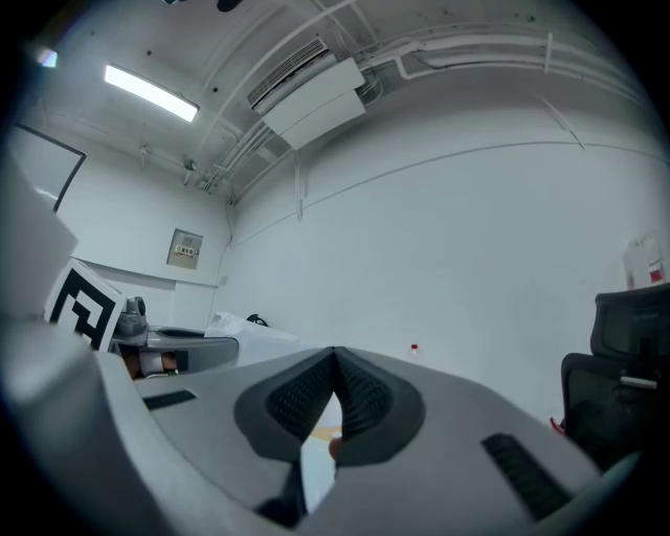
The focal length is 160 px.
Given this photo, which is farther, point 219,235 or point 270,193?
point 219,235

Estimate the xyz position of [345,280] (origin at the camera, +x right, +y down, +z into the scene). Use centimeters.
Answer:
(5.7, 8.2, 106.4)

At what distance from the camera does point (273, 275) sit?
58.76 inches

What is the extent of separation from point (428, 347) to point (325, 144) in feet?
6.985

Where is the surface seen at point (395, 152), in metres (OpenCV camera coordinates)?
(0.460, -0.925, 1.055)

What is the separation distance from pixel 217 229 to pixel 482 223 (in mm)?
3210

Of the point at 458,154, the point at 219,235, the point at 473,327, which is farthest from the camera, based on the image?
the point at 219,235

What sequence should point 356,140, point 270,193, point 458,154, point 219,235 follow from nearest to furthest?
point 458,154 < point 356,140 < point 270,193 < point 219,235

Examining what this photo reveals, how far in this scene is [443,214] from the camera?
0.802 metres

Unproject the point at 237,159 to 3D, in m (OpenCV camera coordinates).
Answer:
(-1.341, -1.450, 1.654)

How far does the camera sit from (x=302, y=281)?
127.4 cm

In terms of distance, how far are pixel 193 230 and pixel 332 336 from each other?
2561mm

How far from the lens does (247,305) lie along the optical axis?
1.667m

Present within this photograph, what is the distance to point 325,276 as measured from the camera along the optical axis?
3.807 ft

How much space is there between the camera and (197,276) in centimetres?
188.8

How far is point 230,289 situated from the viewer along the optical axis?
6.516ft

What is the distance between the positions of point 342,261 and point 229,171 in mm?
2203

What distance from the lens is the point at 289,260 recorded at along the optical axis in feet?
4.629

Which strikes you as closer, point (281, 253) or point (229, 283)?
point (281, 253)

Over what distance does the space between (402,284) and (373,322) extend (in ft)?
0.948

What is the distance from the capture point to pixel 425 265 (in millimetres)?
815

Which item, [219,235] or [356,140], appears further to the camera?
[219,235]

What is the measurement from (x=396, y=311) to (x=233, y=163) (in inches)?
101.13
